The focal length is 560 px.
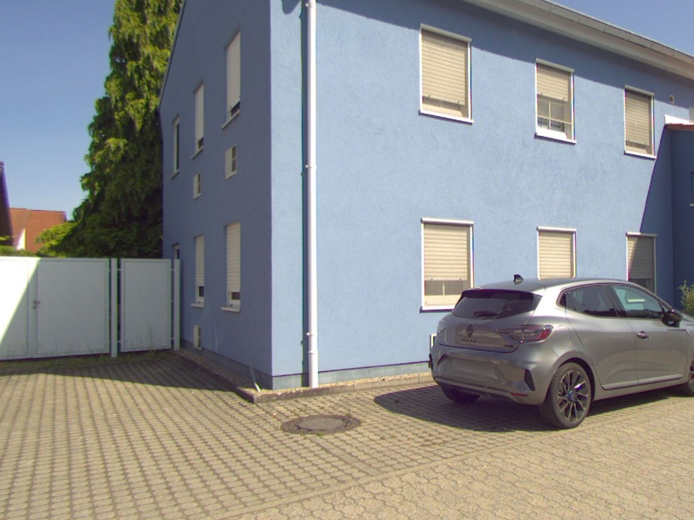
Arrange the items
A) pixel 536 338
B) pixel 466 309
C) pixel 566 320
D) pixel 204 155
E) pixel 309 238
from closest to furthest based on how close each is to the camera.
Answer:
1. pixel 536 338
2. pixel 566 320
3. pixel 466 309
4. pixel 309 238
5. pixel 204 155

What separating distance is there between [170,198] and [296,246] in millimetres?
7243

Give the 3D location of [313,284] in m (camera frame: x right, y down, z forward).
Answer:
(-0.41, 0.30, 7.06)

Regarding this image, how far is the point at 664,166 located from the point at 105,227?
527 inches

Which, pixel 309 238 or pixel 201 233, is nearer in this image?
pixel 309 238

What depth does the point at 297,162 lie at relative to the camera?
7.13 meters

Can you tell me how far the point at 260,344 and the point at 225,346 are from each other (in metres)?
1.76

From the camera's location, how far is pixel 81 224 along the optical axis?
51.3ft

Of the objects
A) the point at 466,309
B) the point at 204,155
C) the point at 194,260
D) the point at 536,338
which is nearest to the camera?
the point at 536,338

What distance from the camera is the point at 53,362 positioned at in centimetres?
1008

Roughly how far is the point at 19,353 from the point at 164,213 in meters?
4.75

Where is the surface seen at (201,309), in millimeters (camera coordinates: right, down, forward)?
(-2643, 885, 10515)

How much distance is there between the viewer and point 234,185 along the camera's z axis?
8.48 m

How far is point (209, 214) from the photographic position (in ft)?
32.5

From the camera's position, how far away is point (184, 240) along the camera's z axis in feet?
39.2

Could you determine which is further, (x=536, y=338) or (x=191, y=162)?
(x=191, y=162)

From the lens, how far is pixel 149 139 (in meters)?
15.7

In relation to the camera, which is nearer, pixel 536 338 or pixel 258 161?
pixel 536 338

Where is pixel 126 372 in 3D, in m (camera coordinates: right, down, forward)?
(-3.41, 1.69, 9.04)

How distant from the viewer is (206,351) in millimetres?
10164

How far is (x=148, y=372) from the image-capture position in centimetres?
902

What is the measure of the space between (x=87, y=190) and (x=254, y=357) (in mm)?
10052

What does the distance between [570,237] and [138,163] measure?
10.8 meters
